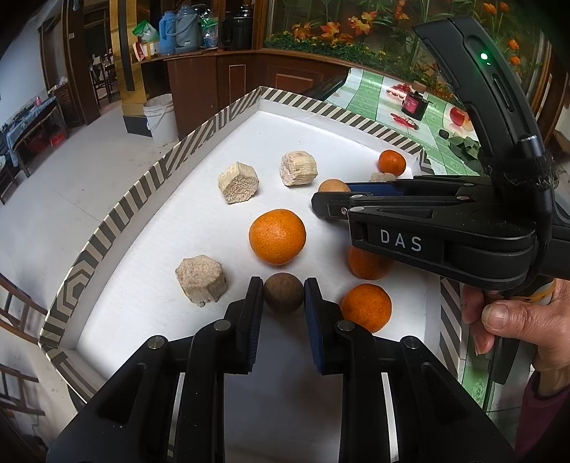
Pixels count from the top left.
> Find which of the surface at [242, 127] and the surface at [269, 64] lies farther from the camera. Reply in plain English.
Comparing the surface at [242, 127] with the surface at [269, 64], the object at greater depth is the surface at [269, 64].
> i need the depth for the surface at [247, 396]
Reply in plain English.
The surface at [247, 396] has a depth from the camera of 9.2 cm.
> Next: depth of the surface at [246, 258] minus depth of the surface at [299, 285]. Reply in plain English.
How much farther the surface at [246, 258] is than the surface at [299, 285] from the camera: 2.1 cm.
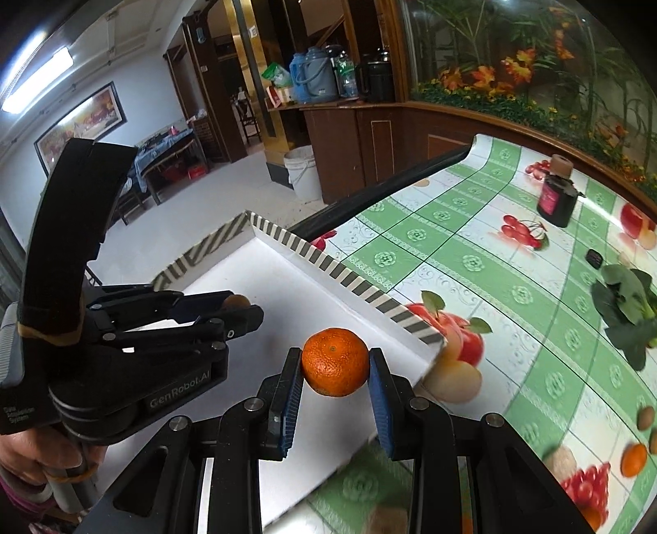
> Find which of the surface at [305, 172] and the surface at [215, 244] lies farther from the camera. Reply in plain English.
Comparing the surface at [305, 172] with the surface at [215, 244], the object at greater depth is the surface at [305, 172].
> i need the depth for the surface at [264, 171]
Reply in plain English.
The surface at [264, 171] has a depth from the camera of 247.5 cm.
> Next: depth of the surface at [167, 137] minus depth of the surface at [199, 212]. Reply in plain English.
How much farther the surface at [167, 137] is than the surface at [199, 212] from the camera: 48.4 cm.
